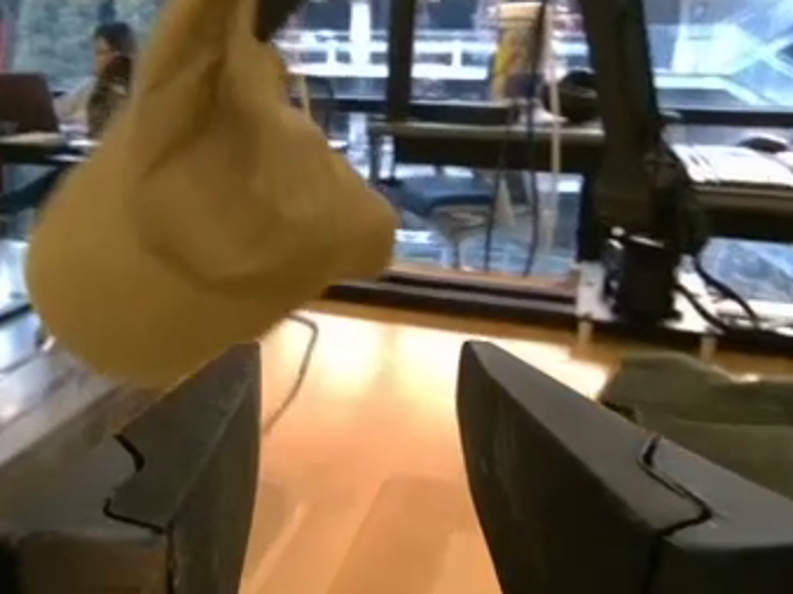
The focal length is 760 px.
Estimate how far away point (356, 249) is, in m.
0.399
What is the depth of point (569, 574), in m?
0.073
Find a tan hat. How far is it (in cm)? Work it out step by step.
Location: (214, 216)
Endpoints: (26, 263), (301, 112)
Size in pixels = sqrt((301 - 26)**2 + (263 - 112)**2) = 314 px
True size ~ 17.7 cm
Distance = focal length * true size / size in pixels = 760 * 17.7 / 314 = 42.8 cm
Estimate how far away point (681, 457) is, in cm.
7.0
